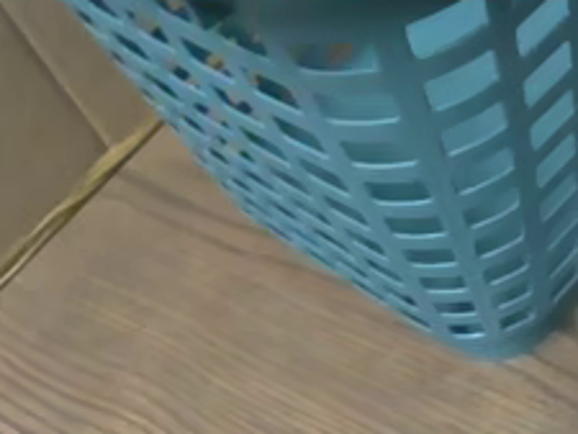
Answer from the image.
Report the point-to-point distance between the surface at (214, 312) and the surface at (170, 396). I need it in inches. 2.3 inches
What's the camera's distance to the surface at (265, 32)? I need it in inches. 9.6 inches
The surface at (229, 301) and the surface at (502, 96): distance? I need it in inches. 11.6 inches
